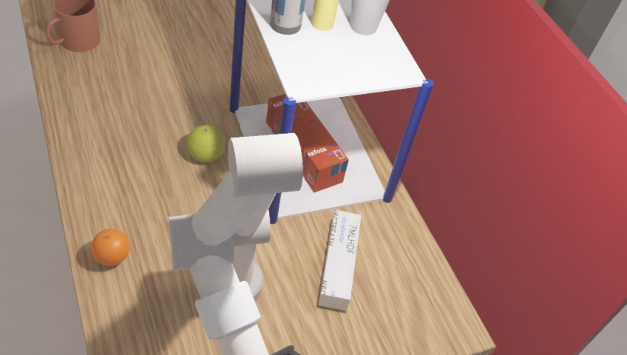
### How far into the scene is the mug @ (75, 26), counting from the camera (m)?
1.47 meters

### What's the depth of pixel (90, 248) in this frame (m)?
1.21 meters

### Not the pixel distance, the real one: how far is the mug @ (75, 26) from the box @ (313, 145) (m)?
0.59 meters

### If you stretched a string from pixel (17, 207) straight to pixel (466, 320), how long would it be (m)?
1.42 meters

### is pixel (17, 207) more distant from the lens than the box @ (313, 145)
yes

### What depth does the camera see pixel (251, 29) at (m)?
1.66 meters

